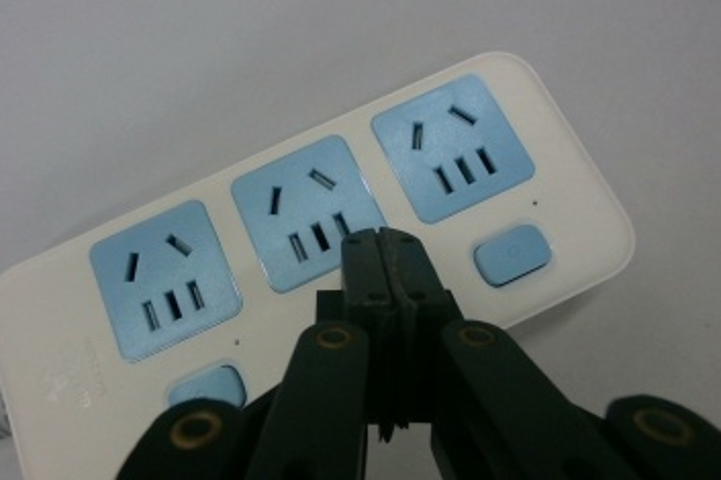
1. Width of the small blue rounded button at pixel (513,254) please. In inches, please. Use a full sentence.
The width of the small blue rounded button at pixel (513,254) is 0.5 inches.
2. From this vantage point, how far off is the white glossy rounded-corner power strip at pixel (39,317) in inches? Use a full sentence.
The distance from the camera to the white glossy rounded-corner power strip at pixel (39,317) is 4.7 inches.
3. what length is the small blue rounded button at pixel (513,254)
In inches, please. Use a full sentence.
Tip to tip, the small blue rounded button at pixel (513,254) measures about 0.8 inches.
